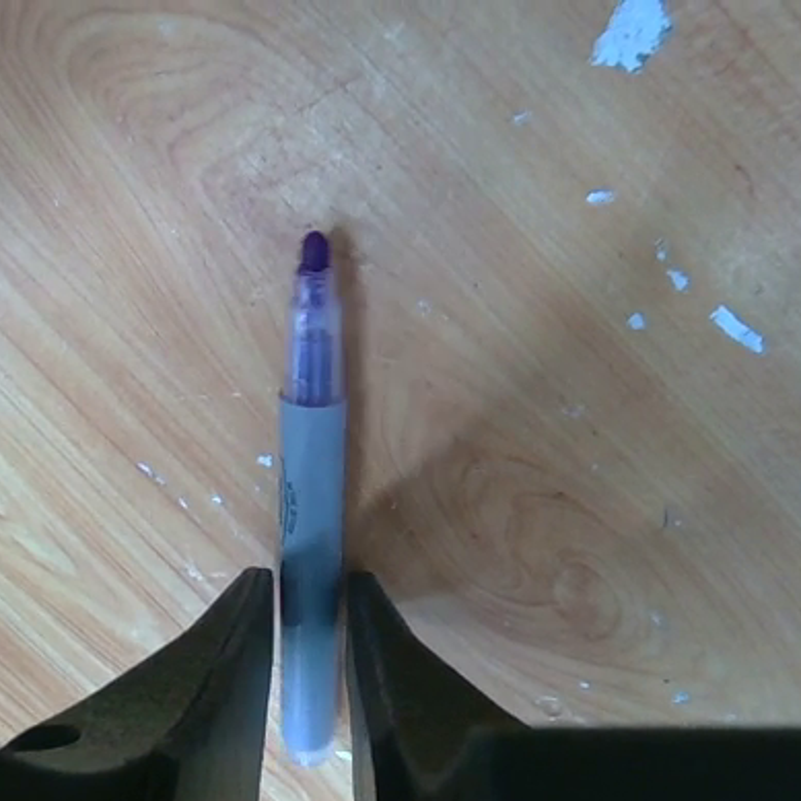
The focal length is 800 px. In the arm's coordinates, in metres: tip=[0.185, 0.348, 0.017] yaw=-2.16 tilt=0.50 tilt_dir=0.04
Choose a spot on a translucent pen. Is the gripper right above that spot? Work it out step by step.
Translucent pen: at (316, 349)
Going straight down, the gripper lands at: (309, 594)
Error right in the image ≈ 0.001 m
Error up in the image ≈ 0.047 m
Image right, in the arm's axes = (cos(yaw), sin(yaw)) = (cos(-2.16), sin(-2.16)) = (-0.556, -0.831)
Image up, in the arm's axes = (-sin(yaw), cos(yaw)) = (0.831, -0.556)
Move = error right × image right + error up × image up = 0.001 × (-0.556, -0.831) + 0.047 × (0.831, -0.556) = (0.039, -0.027) m
New position = tip + move = (0.185, 0.348) + (0.039, -0.027) = (0.224, 0.321) m
Distance to move = √(0.039² + (-0.027)²) = 0.047 m
Lined up (within 0.02 m)? 0.047 ≥ 0.02, so no
